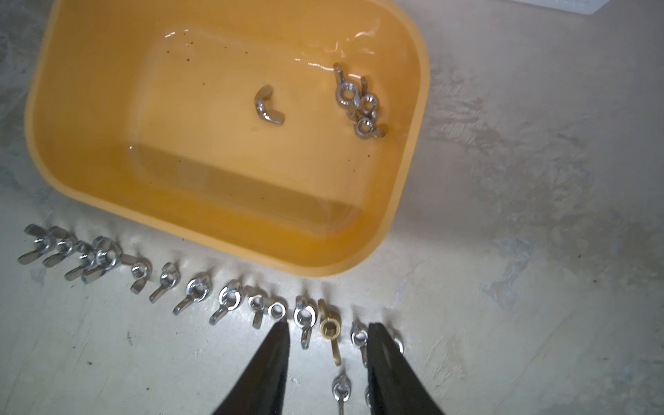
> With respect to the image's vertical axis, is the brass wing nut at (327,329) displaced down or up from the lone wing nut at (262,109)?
Down
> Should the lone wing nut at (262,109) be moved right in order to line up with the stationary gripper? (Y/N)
Y
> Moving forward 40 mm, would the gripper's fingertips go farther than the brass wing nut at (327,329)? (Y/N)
N
